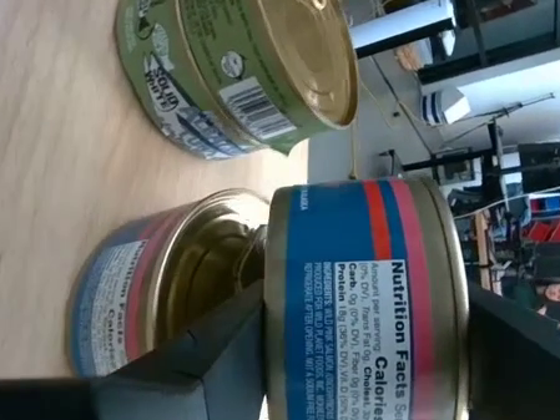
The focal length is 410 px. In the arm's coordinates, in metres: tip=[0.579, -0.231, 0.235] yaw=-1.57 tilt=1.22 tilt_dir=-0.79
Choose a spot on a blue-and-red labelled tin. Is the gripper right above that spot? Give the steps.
Blue-and-red labelled tin: at (366, 318)
Where the gripper would land: (141, 313)
Offset right in the picture ~ -0.021 m, after correcting for the viewing angle (in raw pixels, the point is right of the landing spot)
Offset up in the picture ~ -0.010 m
Picture right, in the arm's axes = (cos(yaw), sin(yaw)) = (cos(-1.57), sin(-1.57)) = (0.001, -1.000)
Picture up, in the arm's axes = (-sin(yaw), cos(yaw)) = (1.000, 0.001)
Move = offset right * picture right + offset up * picture up = -0.021 * (0.001, -1.000) + (-0.010) * (1.000, 0.001) = (-0.010, 0.021) m
Goal = tip + move = (0.579, -0.231) + (-0.010, 0.021) = (0.569, -0.210) m
Distance to move = sqrt((-0.010)**2 + 0.021**2) = 0.023 m
Lined up (within 0.02 m)? 0.023 >= 0.02, so no
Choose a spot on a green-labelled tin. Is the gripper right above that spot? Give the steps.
Green-labelled tin: at (238, 69)
Where the gripper would land: (141, 313)
Offset right in the picture ~ -0.018 m, after correcting for the viewing angle (in raw pixels, the point is right of the landing spot)
Offset up in the picture ~ 0.077 m
Picture right, in the arm's axes = (cos(yaw), sin(yaw)) = (cos(-1.57), sin(-1.57)) = (0.001, -1.000)
Picture up, in the arm's axes = (-sin(yaw), cos(yaw)) = (1.000, 0.001)
Move = offset right * picture right + offset up * picture up = -0.018 * (0.001, -1.000) + 0.077 * (1.000, 0.001) = (0.077, 0.018) m
Goal = tip + move = (0.579, -0.231) + (0.077, 0.018) = (0.656, -0.213) m
Distance to move = sqrt(0.077**2 + 0.018**2) = 0.079 m
Lined up (within 0.02 m)? 0.079 >= 0.02, so no
